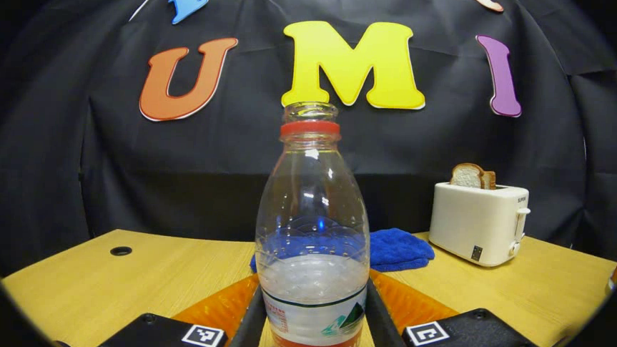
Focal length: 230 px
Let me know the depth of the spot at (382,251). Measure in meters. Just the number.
0.376
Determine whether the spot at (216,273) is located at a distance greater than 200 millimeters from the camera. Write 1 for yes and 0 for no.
1
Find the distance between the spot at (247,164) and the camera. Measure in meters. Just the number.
0.479
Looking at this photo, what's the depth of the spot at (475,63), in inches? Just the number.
16.4
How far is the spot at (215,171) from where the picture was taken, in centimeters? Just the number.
47.9
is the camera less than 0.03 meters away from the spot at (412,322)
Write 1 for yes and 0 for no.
0
